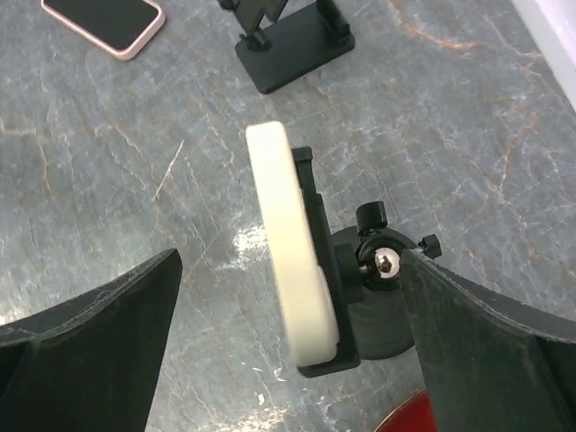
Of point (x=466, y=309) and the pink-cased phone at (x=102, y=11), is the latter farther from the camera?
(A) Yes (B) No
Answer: A
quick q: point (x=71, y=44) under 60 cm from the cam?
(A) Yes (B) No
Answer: A
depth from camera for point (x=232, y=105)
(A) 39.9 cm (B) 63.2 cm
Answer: A
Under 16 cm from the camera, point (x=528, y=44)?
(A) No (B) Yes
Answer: A
